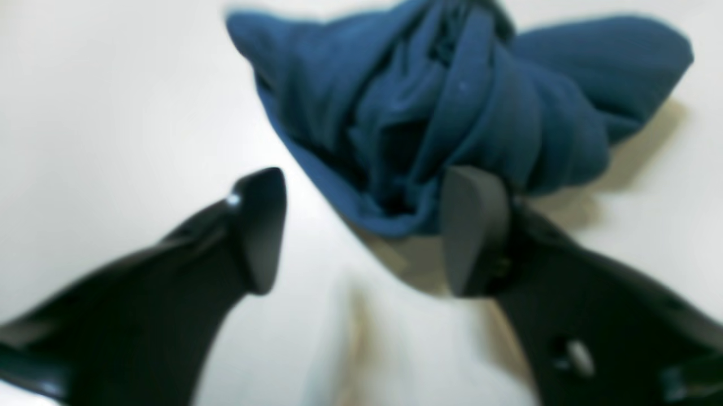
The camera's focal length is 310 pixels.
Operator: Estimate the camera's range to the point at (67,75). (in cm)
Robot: Somewhere near 22.1 cm.
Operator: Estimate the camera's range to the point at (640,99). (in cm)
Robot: Somewhere near 10.9 cm.
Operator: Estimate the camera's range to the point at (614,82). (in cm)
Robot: Somewhere near 10.9 cm.
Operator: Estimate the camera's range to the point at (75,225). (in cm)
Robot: Somewhere near 18.0 cm.
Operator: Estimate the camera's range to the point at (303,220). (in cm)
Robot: Somewhere near 16.0 cm.
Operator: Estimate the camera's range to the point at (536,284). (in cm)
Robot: Somewhere near 7.3 cm.
